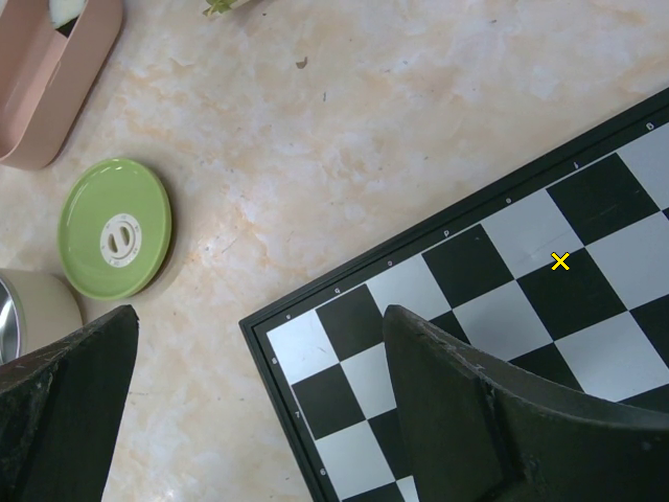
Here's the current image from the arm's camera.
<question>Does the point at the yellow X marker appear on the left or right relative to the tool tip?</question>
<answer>right</answer>
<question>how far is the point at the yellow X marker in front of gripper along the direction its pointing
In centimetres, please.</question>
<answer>approximately 6.4 centimetres</answer>
